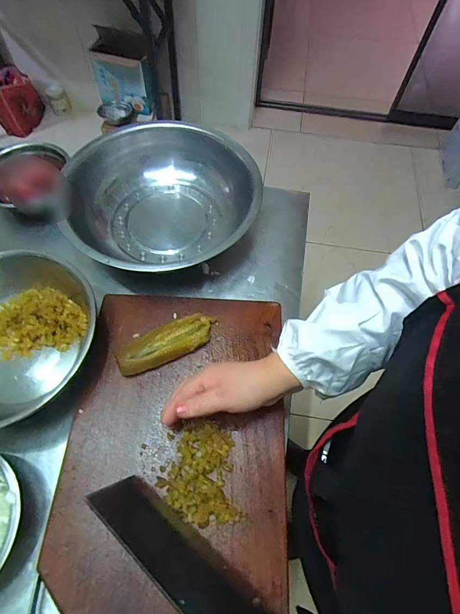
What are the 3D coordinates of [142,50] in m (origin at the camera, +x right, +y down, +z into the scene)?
(-0.383, -1.116, 1.509)

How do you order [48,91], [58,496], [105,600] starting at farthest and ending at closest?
1. [48,91]
2. [58,496]
3. [105,600]

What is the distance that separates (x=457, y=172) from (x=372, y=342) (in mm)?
1869

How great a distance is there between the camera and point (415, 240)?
0.32 meters

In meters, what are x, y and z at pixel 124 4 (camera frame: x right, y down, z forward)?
(-0.401, -1.147, 1.311)

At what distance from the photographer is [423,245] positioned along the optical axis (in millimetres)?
315

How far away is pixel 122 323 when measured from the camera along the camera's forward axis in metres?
0.52

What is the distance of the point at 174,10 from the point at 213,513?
1848mm

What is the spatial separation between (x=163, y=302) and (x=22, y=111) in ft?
6.28

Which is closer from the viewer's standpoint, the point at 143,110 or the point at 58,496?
the point at 58,496

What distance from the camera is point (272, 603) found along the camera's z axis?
0.36 meters

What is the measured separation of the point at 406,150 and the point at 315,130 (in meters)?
0.51

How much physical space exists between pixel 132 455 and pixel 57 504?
0.10 m

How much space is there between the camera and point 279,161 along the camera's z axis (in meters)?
1.91

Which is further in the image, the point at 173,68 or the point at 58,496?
the point at 173,68

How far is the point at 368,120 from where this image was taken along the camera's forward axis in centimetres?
200.0

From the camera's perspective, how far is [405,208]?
1.84 metres

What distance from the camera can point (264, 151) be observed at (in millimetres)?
1983

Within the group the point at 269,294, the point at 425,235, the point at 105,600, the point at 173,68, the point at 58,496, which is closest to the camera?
the point at 425,235

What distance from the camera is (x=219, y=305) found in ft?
1.75

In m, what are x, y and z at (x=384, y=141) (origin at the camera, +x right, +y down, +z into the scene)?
(0.870, -0.931, 1.944)

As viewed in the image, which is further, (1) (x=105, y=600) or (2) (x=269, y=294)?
(2) (x=269, y=294)

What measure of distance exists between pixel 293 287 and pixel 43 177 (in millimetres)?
511
